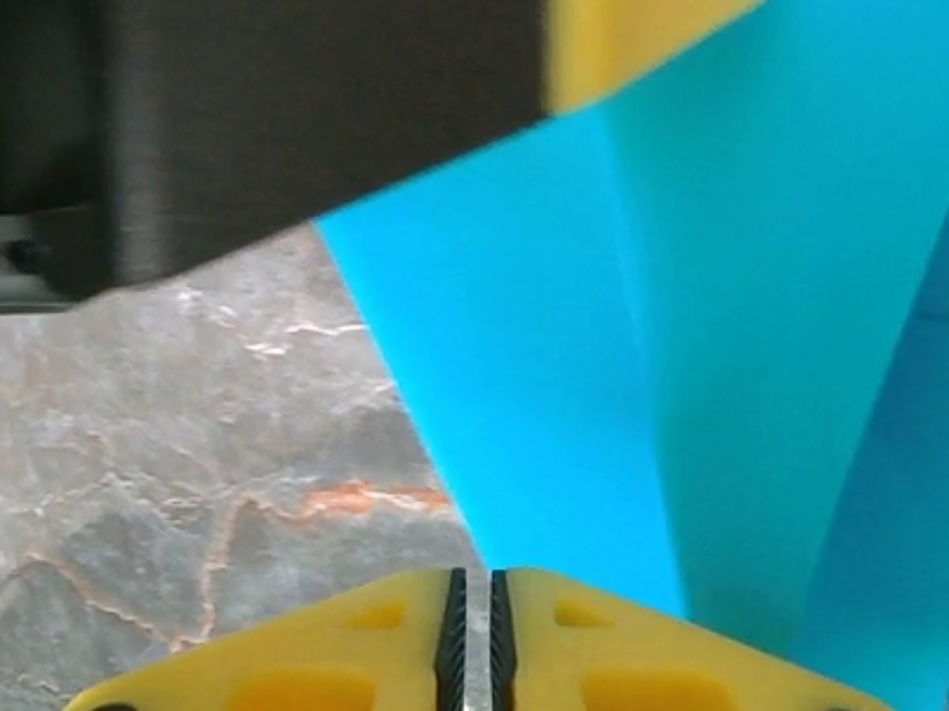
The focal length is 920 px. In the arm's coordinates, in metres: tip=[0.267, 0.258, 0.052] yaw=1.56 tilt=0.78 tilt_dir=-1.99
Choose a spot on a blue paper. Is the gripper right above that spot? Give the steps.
Blue paper: at (686, 326)
Spot straight below the gripper: (659, 501)
Gap right in the image ≈ 0.003 m
Gap up in the image ≈ 0.024 m
Image right, in the arm's axes = (cos(yaw), sin(yaw)) = (cos(1.56), sin(1.56)) = (0.011, 1.000)
Image up, in the arm's axes = (-sin(yaw), cos(yaw)) = (-1.000, 0.011)
Move = gap right · image right + gap up · image up = 0.003 · (0.011, 1.000) + 0.024 · (-1.000, 0.011) = (-0.024, 0.003) m
Goal = tip + move = (0.267, 0.258) + (-0.024, 0.003) = (0.243, 0.261) m
Distance to move = √((-0.024)² + 0.003²) = 0.024 m
Lined up (within 0.02 m)? 0.024 ≥ 0.02, so no
